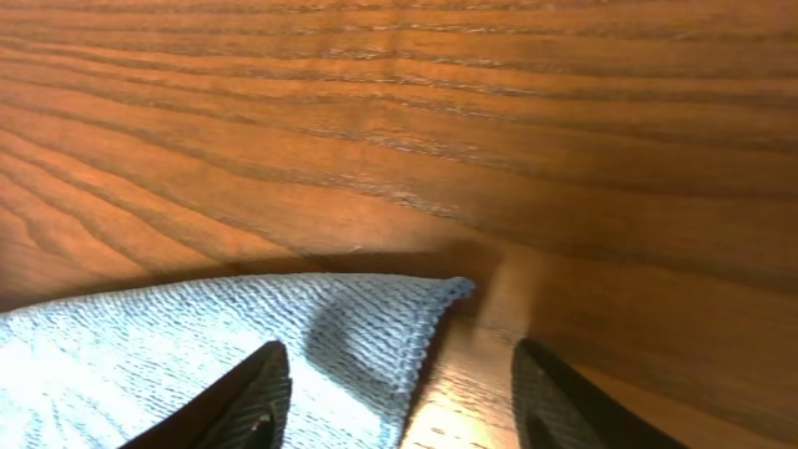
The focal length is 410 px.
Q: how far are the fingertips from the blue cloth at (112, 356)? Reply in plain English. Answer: approx 0.119 meters
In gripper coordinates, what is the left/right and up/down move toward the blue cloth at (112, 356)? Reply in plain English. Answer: You'd move 0.105 meters to the left and 0.036 meters down.
